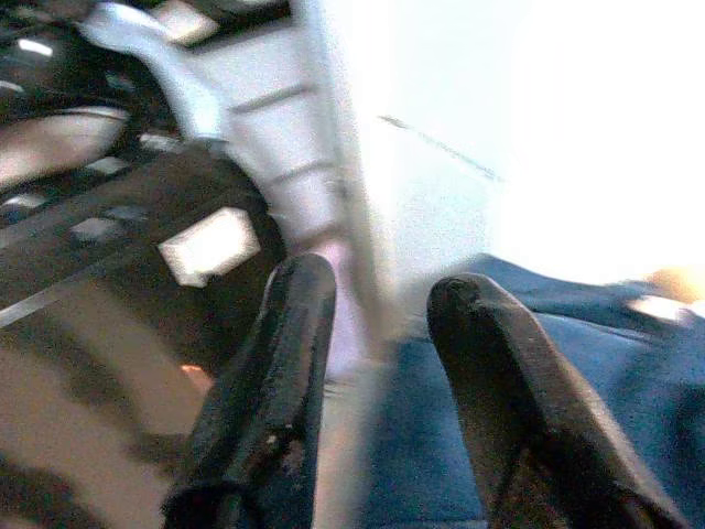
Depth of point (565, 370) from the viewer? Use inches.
It's 2.6 inches away.
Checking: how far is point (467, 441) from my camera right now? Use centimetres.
The depth is 8.4 centimetres.
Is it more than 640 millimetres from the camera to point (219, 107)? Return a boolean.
false
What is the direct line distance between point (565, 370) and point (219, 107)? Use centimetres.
Estimated: 40.8 centimetres.
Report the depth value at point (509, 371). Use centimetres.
I'd estimate 6.6 centimetres.
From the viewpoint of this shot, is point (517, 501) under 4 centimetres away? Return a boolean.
false
